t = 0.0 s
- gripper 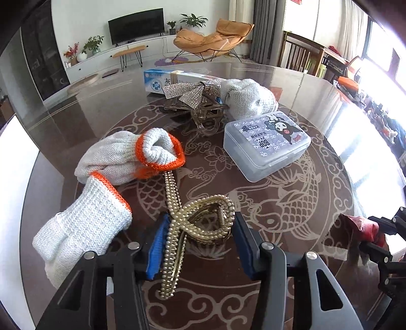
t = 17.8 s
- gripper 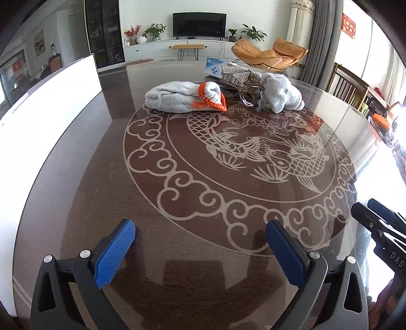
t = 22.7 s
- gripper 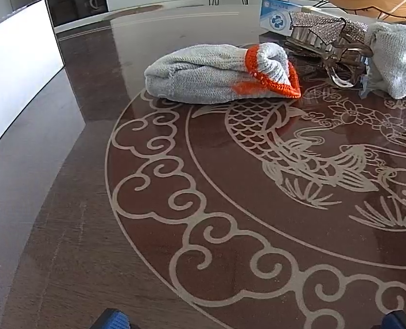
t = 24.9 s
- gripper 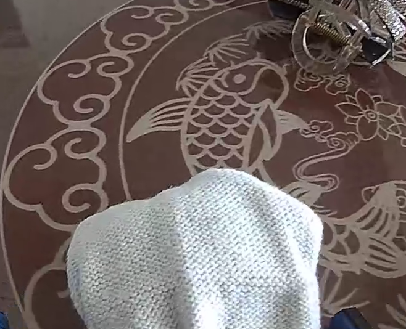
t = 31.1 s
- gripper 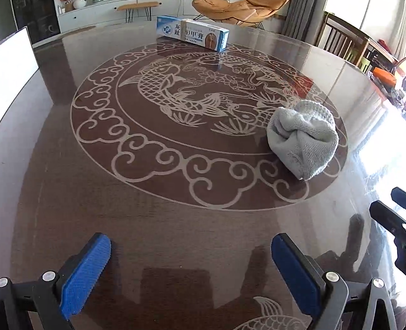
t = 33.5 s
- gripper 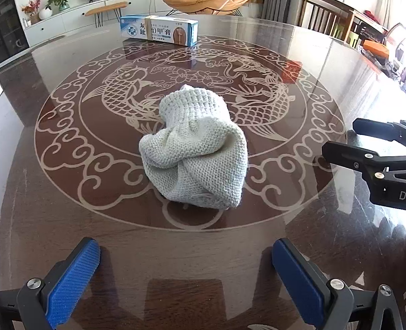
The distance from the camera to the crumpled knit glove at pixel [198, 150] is 4.1 inches.
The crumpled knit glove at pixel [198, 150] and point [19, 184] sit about 6.1 inches from each other.
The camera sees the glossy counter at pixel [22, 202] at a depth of 4.5 inches.
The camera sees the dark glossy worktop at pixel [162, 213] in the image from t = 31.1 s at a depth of 4.9 inches.
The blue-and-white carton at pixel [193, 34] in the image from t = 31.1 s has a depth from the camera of 11.1 inches.
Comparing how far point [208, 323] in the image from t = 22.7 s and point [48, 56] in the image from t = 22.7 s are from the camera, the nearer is point [208, 323] in the image from t = 22.7 s.
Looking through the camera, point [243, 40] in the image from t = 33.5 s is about 12.5 inches away.
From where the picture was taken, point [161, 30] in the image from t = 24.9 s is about 8.3 inches away.
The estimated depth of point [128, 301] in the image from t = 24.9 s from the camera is 3.3 inches.
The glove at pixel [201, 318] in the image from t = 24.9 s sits 3.2 inches from the camera.
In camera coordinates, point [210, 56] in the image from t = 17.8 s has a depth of 79.1 inches.
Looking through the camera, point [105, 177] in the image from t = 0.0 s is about 4.7 inches away.
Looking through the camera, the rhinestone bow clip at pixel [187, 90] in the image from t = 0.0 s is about 6.2 inches away.
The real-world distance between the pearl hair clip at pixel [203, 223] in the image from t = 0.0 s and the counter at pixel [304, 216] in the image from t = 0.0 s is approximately 4.2 inches.
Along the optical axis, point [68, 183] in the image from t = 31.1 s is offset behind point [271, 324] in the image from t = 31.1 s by 1.5 inches.
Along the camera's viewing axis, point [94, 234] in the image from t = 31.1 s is 3.9 inches out.
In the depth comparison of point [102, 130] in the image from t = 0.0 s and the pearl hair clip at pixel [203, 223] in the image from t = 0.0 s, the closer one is the pearl hair clip at pixel [203, 223] in the image from t = 0.0 s.
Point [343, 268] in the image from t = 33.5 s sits 4.1 inches from the camera.
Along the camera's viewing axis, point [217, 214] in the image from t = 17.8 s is 4.8 inches out.
